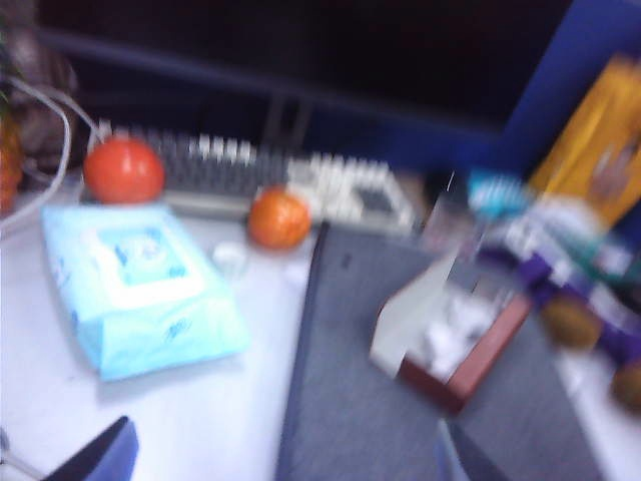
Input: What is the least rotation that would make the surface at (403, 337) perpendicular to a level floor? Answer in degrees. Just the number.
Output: 85
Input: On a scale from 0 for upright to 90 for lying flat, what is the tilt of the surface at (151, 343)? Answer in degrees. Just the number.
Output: 45
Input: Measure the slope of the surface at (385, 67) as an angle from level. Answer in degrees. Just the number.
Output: 90
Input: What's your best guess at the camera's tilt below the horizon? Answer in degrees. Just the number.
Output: 31
